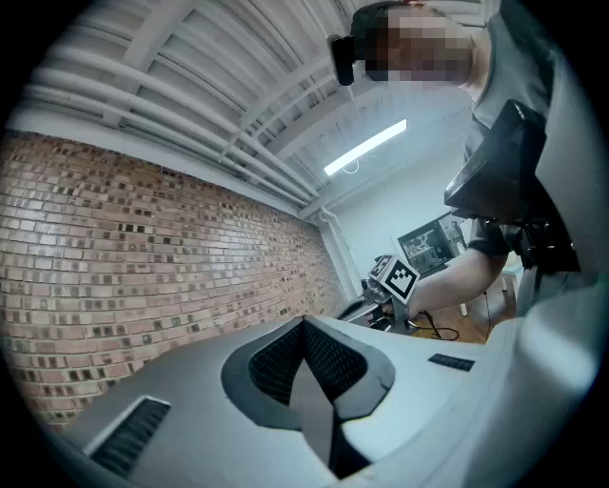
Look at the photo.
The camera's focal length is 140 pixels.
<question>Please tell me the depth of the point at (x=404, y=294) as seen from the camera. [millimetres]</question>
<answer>about 211 millimetres</answer>
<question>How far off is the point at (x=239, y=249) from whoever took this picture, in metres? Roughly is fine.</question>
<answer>about 1.17 metres</answer>
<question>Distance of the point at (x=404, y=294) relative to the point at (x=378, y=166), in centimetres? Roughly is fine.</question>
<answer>about 255 centimetres</answer>
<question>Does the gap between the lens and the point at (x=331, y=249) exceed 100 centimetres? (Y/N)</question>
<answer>Y</answer>
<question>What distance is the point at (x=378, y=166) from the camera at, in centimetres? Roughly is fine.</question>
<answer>about 210 centimetres</answer>
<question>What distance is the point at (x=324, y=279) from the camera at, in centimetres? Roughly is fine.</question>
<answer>about 228 centimetres</answer>
